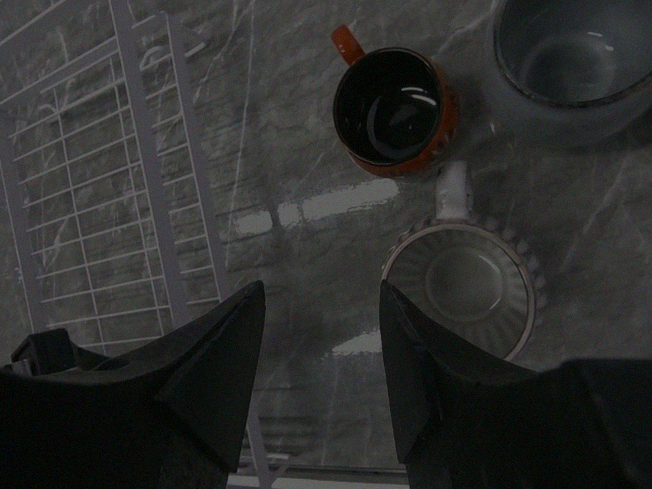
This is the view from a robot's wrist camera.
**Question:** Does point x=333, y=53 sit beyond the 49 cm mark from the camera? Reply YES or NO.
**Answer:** NO

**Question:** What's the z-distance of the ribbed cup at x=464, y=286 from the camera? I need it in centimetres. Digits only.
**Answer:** 29.3

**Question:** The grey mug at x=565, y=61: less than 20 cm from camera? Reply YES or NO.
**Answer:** NO

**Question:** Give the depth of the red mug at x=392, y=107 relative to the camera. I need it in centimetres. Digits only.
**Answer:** 29.3

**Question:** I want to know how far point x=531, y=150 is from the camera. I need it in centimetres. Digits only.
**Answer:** 27.1

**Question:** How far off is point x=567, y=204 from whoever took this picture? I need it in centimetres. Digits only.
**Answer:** 26.4

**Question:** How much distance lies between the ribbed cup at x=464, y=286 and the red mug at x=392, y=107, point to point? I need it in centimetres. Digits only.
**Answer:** 14.1

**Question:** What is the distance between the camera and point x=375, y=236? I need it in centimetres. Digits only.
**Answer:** 31.9

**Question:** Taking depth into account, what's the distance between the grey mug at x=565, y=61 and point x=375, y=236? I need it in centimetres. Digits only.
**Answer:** 17.5

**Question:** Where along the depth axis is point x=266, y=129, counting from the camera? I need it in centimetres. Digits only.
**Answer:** 35.4

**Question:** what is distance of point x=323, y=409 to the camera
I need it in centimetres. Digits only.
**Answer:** 34.7

